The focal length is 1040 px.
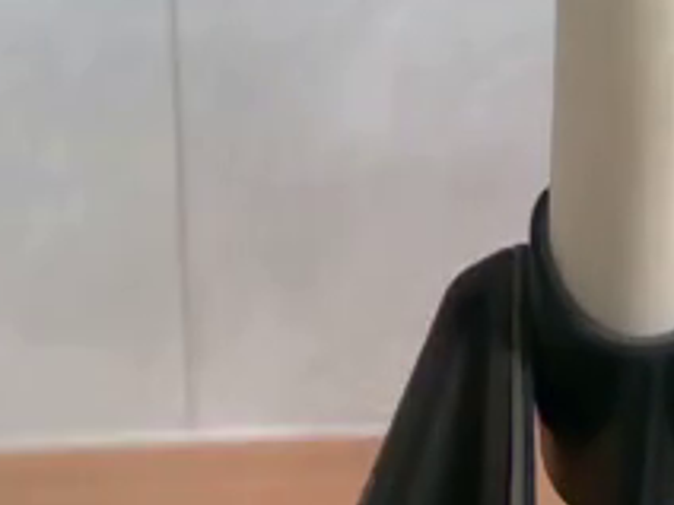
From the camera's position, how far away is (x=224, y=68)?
2.088 ft

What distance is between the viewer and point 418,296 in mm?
727

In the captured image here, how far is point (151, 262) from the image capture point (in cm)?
69.9

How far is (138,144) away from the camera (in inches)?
25.89

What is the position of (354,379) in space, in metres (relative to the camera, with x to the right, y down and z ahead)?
(0.015, 0.091, 0.761)

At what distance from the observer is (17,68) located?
2.069ft

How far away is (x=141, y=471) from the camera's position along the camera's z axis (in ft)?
2.304

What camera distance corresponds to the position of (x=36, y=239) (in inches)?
26.98

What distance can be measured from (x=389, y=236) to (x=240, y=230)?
0.095m

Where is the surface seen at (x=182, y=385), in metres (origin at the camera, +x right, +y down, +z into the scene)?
(-0.103, 0.093, 0.752)

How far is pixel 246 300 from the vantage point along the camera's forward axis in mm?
719

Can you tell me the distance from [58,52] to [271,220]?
15.5 centimetres

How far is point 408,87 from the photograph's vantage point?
0.649 meters

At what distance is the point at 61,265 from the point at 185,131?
0.120 metres

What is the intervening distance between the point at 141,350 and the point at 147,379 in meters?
0.025

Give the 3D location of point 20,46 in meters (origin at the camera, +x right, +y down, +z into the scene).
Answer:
(-0.167, -0.111, 0.624)
